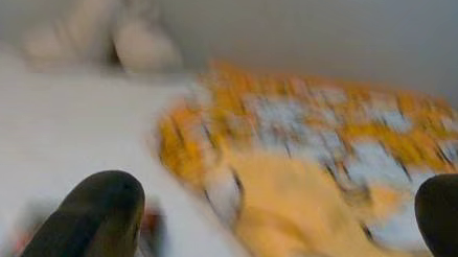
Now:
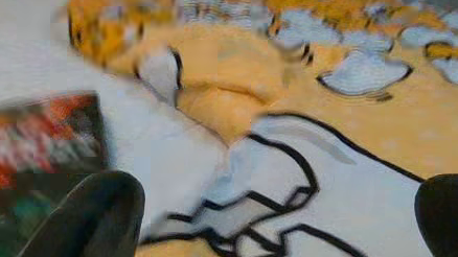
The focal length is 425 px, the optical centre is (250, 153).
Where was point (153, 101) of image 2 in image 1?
[215, 226]
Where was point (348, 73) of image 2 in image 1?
[399, 226]
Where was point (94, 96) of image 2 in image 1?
[164, 213]
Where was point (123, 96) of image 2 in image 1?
[190, 213]
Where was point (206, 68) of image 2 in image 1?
[264, 198]
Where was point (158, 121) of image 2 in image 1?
[213, 244]
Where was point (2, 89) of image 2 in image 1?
hidden
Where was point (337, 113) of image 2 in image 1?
out of view
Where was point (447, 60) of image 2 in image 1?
out of view
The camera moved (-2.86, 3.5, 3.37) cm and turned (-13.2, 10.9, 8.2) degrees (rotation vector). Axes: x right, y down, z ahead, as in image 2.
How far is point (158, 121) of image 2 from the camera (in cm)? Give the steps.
In image 1: (213, 244)
Lens distortion: small
Without the rotation = (213, 244) rotated by (13.2, -10.9, -8.2) degrees = (138, 156)
Disparity in y = 156 - 121 = 35 px
Pixels from centre = 156 - 153 = 3 px
Depth = (focal length · move down - pixels from centre · move ahead) / disparity = (425 · 3.5 - 3 · 3.37) / 35 = (1487.5 - 10.11) / 35 = 1477.39 / 35 = 42.2 cm
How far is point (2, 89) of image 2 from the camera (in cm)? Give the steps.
In image 1: hidden, so can't triangulate
Estimated depth ≈ 47.1 cm
